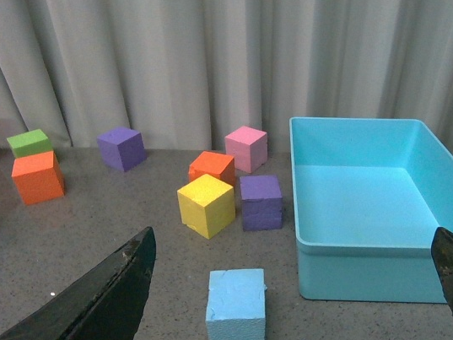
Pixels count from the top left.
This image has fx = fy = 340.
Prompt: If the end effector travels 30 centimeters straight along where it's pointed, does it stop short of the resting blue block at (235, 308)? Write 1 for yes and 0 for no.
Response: 0

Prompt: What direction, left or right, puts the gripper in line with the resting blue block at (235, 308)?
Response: Left.

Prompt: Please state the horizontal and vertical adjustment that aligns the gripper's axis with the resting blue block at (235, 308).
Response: 3.1 centimeters left, then 21.8 centimeters down.

